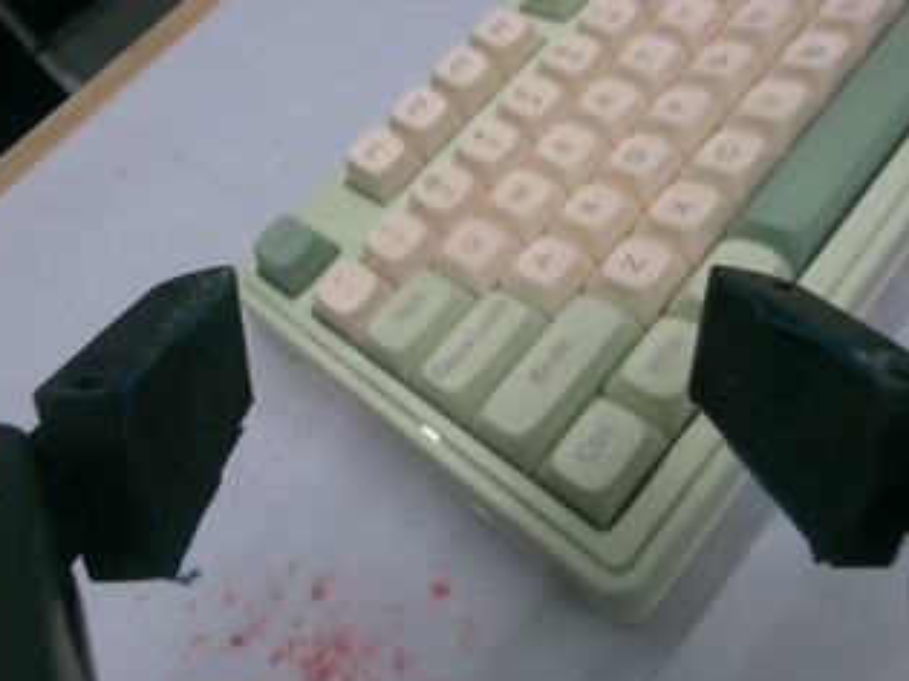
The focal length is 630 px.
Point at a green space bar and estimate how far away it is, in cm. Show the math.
Pixel: (806, 197)
Edge pixels: (839, 96), (898, 142)
Apparent span = √((898 − 839)² + (142 − 96)²) = 75 px
Real span ≈ 1.7 cm
Distance = focal length × real span ÷ apparent span = 630 × 1.7 ÷ 75 = 14.3 cm
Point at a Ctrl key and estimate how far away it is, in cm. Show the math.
Pixel: (607, 454)
Edge pixels: (569, 502), (636, 419)
Apparent span = √((636 − 569)² + (502 − 419)²) = 107 px
Real span ≈ 2.1 cm
Distance = focal length × real span ÷ apparent span = 630 × 2.1 ÷ 107 = 12.4 cm
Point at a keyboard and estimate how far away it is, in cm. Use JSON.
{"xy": [630, 142], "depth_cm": 16.0}
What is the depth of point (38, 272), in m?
0.28
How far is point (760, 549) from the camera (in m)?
0.13
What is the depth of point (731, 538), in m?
0.13
